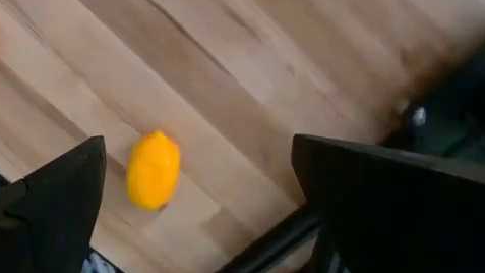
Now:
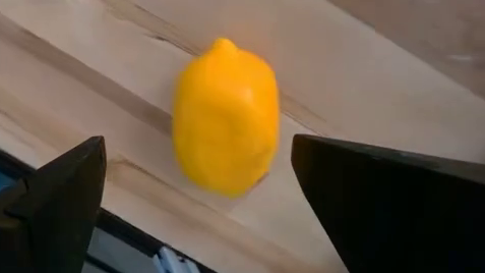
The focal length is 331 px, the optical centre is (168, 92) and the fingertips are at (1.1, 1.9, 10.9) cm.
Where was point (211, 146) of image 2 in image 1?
[147, 181]
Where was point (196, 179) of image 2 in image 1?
[135, 199]
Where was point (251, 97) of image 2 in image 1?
[169, 162]
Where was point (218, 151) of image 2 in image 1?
[149, 184]
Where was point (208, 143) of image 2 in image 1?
[146, 180]
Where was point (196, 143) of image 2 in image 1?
[140, 179]
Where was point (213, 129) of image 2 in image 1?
[149, 174]
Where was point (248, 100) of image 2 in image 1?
[167, 163]
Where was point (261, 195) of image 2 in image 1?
[163, 218]
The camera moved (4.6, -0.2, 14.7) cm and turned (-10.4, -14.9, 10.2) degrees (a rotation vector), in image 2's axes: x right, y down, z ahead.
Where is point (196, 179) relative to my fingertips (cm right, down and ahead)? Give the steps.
Match in image 1: (135, 199)
Lens distortion: small
Without the rotation = (135, 199) rotated by (10.4, 14.9, -10.2) degrees = (235, 133)
Parallax in y = 133 - 179 = -46 px
Pixels from centre = 133 - 92 = 41 px
Depth = (focal length · move down - pixels from centre · move ahead) / parallax = (331 · (-0.2) - 41 · 14.7) / (-46) = (-66.2 - 602.7) / (-46) = -668.9 / (-46) = 14.5 cm
Right of the camera = (x - centre x) · depth / focal length = (196 - 168) · 14.5 / 331 = 1.2 cm
Down from the camera = (y - centre y) · depth / focal length = (179 - 92) · 14.5 / 331 = 3.8 cm
From the fingertips = (right, down, depth) - fingertips = (1.2, 3.8, 14.5) - (1.1, 1.9, 10.9) = (0.1, 1.9, 3.6) cm
Would closing now pinch that exact spot? no
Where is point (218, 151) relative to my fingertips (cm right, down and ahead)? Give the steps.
Match in image 1: (149, 184)
Lens distortion: small
Without the rotation = (149, 184) rotated by (10.4, 14.9, -10.2) degrees = (246, 117)
Parallax in y = 117 - 151 = -34 px
Pixels from centre = 117 - 92 = 25 px
Depth = (focal length · move down - pixels from centre · move ahead) / parallax = (331 · (-0.2) - 25 · 14.7) / (-34) = (-66.2 - 367.5) / (-34) = -433.7 / (-34) = 12.8 cm
Right of the camera = (x - centre x) · depth / focal length = (218 - 168) · 12.8 / 331 = 1.9 cm
Down from the camera = (y - centre y) · depth / focal length = (151 - 92) · 12.8 / 331 = 2.3 cm
From the fingertips = (right, down, depth) - fingertips = (1.9, 2.3, 12.8) - (1.1, 1.9, 10.9) = (0.8, 0.4, 1.9) cm
Would closing now pinch that exact spot? no
